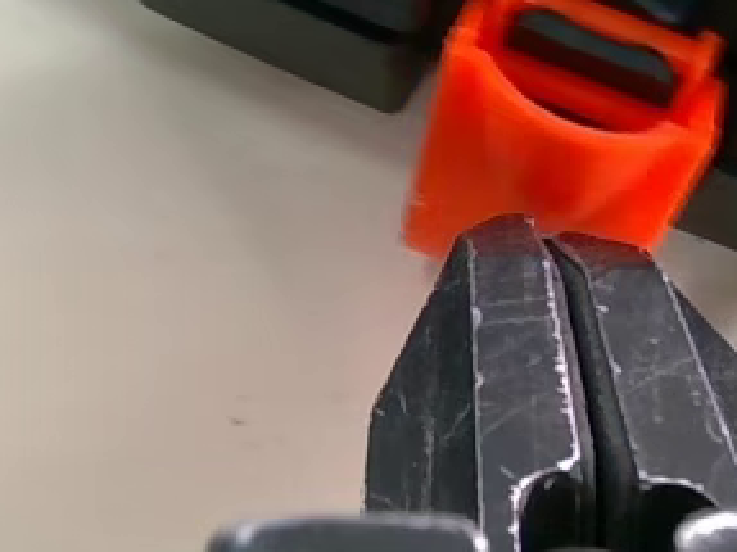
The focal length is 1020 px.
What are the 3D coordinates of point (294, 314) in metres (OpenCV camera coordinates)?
(-0.009, 0.005, 0.130)

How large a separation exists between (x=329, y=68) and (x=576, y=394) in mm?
73

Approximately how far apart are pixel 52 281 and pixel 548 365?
0.083m

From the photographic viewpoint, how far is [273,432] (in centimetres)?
12.6

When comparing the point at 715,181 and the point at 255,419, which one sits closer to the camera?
the point at 715,181

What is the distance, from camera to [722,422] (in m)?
0.064

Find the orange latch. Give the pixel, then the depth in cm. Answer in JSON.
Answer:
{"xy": [566, 116], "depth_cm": 9.1}

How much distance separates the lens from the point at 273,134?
0.138m

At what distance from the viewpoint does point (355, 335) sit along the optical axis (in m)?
0.129

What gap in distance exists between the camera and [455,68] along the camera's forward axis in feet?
0.300

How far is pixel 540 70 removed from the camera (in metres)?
0.092

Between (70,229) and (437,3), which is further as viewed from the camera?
(70,229)

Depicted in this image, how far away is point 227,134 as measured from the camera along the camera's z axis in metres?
0.138

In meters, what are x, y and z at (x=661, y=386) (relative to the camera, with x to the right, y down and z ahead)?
(0.019, 0.007, 0.066)

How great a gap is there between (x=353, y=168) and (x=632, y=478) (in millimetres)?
82

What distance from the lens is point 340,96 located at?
13.9cm

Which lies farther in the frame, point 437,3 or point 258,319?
point 258,319

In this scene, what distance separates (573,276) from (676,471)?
0.027m
